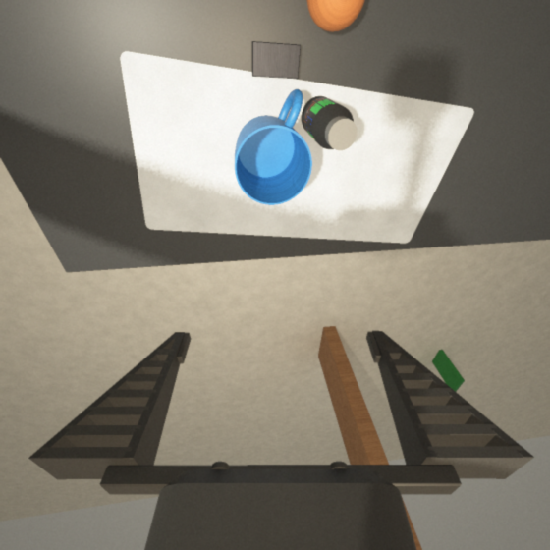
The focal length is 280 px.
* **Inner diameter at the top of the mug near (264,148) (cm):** 8 cm
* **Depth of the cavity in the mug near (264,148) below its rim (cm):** 8 cm
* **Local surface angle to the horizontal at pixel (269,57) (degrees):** 0 deg
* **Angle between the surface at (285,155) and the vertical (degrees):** 90 deg
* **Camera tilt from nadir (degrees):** 40 deg
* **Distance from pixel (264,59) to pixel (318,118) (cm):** 9 cm
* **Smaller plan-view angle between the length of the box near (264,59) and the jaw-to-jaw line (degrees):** 4 deg
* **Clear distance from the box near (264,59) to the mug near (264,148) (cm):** 2 cm
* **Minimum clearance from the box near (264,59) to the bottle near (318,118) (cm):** 3 cm
